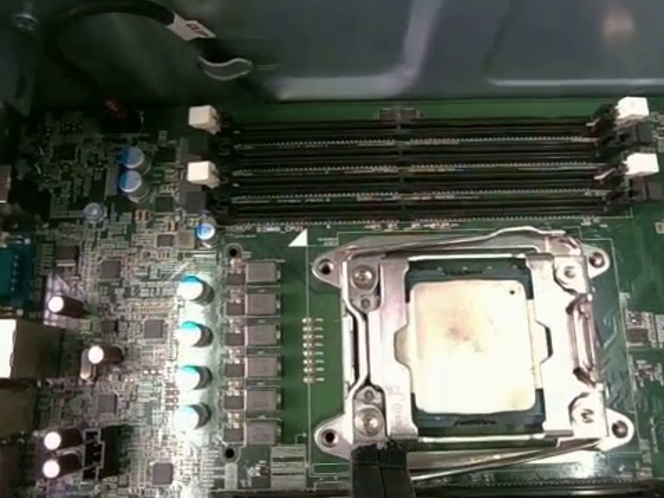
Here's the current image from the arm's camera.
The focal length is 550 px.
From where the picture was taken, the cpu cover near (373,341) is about 17.9cm away.
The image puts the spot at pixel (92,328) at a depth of 18.6cm.
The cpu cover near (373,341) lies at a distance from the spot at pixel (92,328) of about 9.5cm.
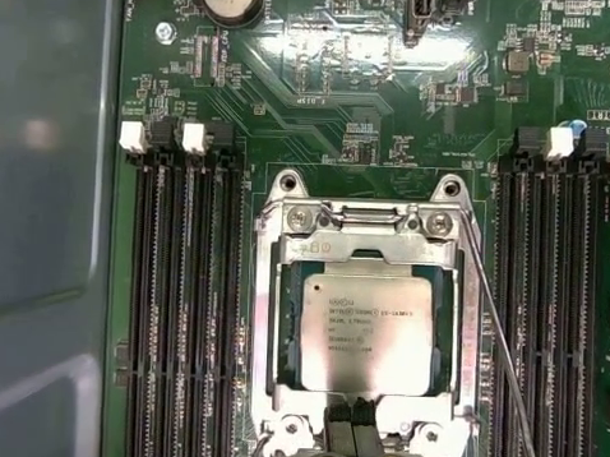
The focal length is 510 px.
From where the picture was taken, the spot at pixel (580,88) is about 16.9cm away.
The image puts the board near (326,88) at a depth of 17.5cm.
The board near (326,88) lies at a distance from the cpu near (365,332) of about 8.4cm.
